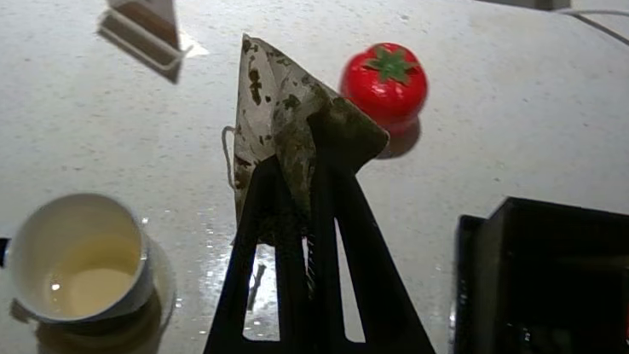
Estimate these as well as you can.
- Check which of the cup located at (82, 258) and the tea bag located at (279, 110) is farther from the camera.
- the cup
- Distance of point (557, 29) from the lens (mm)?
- around 602 mm
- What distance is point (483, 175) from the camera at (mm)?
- around 509 mm
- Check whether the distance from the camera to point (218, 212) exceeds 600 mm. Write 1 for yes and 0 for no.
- 0
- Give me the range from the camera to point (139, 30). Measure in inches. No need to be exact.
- around 22 in
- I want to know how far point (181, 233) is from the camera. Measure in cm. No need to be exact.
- around 46 cm
